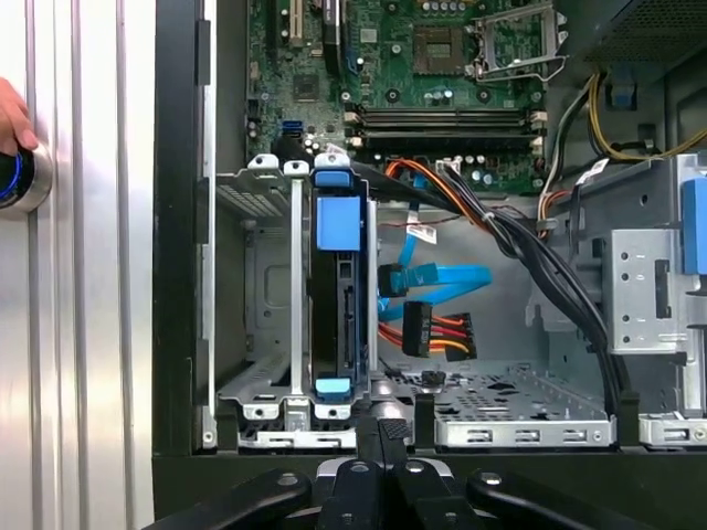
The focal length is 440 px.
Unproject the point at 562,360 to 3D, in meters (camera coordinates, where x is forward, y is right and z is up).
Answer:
(0.337, 0.164, -0.070)

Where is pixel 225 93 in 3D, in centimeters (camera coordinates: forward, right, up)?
(28.8, -8.2, 11.7)

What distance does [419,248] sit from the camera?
375 mm

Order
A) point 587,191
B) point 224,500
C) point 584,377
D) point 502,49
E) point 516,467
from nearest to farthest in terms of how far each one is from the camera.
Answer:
point 224,500 → point 516,467 → point 587,191 → point 584,377 → point 502,49

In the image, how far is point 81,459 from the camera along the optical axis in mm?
373

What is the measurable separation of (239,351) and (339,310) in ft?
0.47

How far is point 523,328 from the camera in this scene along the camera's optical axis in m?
0.37

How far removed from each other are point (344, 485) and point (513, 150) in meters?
0.32

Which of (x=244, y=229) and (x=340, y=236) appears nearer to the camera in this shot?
(x=340, y=236)

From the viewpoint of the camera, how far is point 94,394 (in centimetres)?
37.4

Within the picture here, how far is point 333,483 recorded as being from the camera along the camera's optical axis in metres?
0.11

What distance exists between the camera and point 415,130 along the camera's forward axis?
0.35m

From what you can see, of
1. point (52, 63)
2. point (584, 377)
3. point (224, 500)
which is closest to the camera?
point (224, 500)

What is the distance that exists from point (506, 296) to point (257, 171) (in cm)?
24.5

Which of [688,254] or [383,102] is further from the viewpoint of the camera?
[383,102]

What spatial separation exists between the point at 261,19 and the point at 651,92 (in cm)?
33.5

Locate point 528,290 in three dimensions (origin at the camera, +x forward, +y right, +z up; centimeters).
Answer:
(37.2, 15.1, -1.8)

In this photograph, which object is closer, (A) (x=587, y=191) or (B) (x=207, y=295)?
(B) (x=207, y=295)

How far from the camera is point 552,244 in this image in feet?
1.06

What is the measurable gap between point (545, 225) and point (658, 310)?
0.13 metres

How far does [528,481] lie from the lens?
0.11 metres

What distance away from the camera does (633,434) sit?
0.20 m
